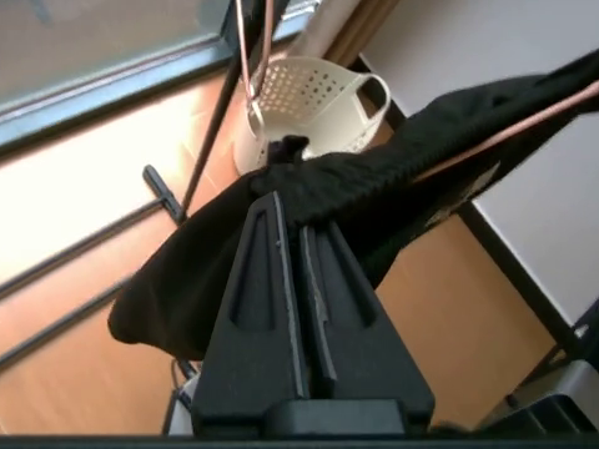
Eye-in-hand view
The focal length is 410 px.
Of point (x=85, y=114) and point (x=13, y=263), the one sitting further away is point (x=85, y=114).
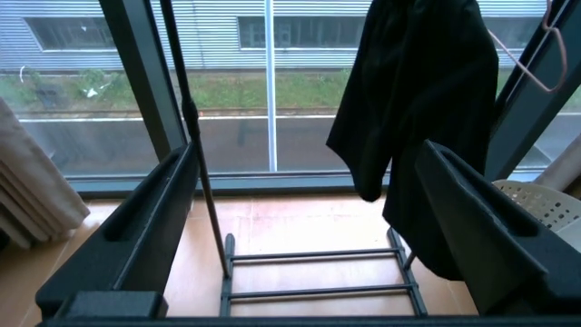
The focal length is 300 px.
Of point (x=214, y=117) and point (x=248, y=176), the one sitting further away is point (x=248, y=176).
